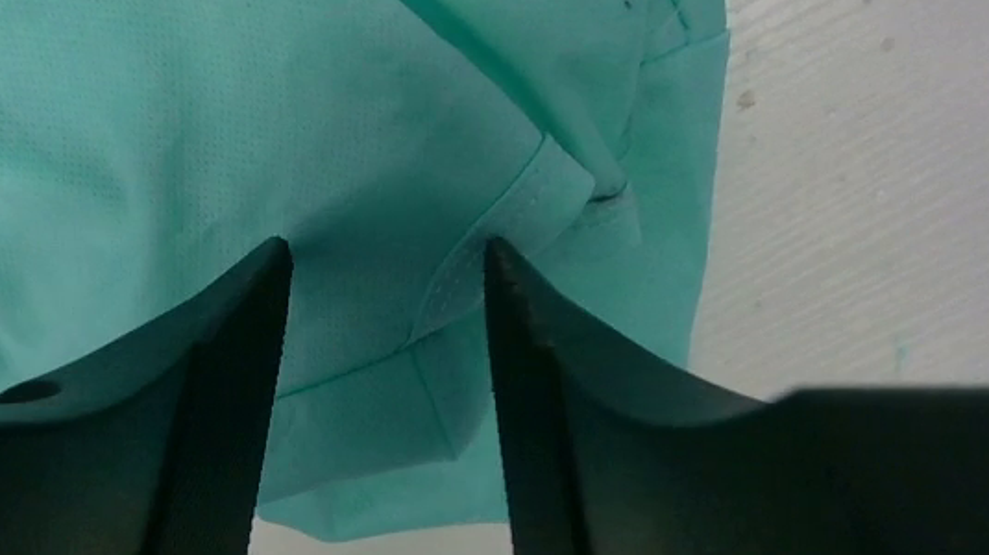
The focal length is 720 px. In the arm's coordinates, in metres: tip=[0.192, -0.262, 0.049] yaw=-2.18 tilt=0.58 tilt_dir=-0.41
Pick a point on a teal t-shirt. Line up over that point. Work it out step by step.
Teal t-shirt: at (150, 26)
Spot straight below the gripper: (383, 279)
Error right in the image: about -0.045 m
Error up in the image: about 0.053 m
Image right, in the arm's axes = (cos(yaw), sin(yaw)) = (cos(-2.18), sin(-2.18)) = (-0.572, -0.820)
Image up, in the arm's axes = (-sin(yaw), cos(yaw)) = (0.820, -0.572)
Move = error right * image right + error up * image up = -0.045 * (-0.572, -0.820) + 0.053 * (0.820, -0.572) = (0.069, 0.007) m
Goal = tip + move = (0.192, -0.262) + (0.069, 0.007) = (0.261, -0.255) m
Distance to move = sqrt(0.069^2 + 0.007^2) = 0.069 m
Lined up already (within 0.02 m)? 0.069 >= 0.02, so no
